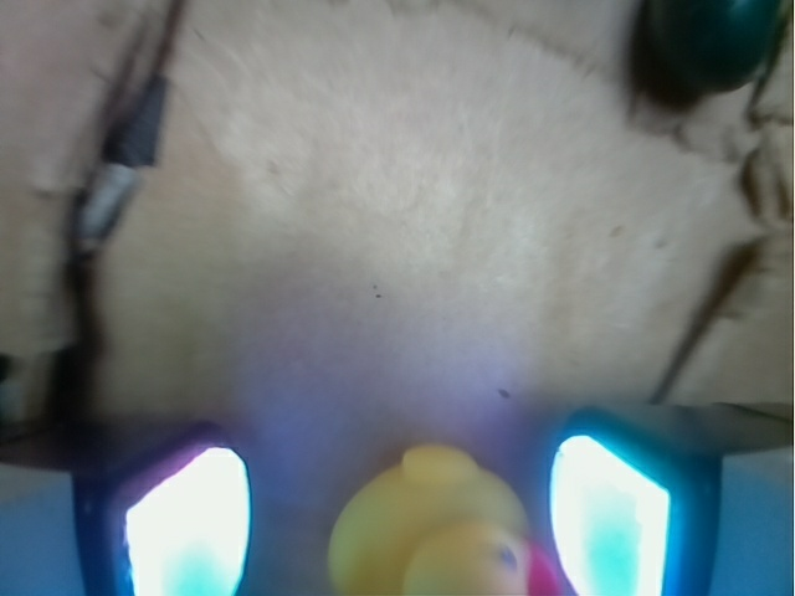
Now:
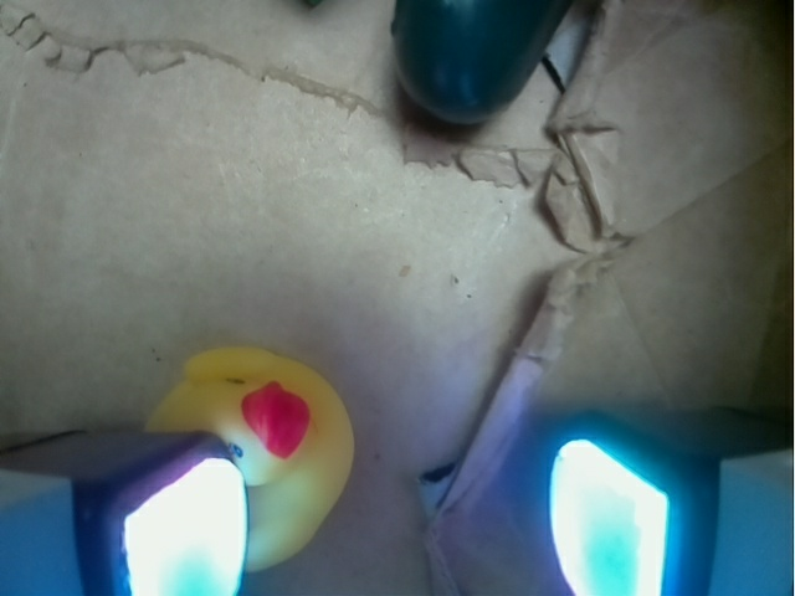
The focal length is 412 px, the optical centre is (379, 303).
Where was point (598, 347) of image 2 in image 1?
[772, 321]
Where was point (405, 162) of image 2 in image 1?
[631, 126]
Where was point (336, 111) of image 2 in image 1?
[574, 70]
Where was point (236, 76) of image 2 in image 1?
[485, 26]
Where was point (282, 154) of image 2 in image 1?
[520, 106]
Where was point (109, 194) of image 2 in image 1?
[355, 127]
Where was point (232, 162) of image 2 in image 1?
[474, 108]
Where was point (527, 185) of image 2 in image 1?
[733, 161]
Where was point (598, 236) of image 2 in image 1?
[783, 216]
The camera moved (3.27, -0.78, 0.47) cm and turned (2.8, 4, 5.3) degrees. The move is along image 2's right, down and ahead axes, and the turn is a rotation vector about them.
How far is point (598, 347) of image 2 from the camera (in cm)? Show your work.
Match in image 1: (772, 321)
Lens distortion: too large to triangulate
Estimated depth ≈ 7.4 cm
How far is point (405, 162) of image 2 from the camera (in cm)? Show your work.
Match in image 1: (631, 126)
Lens distortion: too large to triangulate
Estimated depth ≈ 7.0 cm
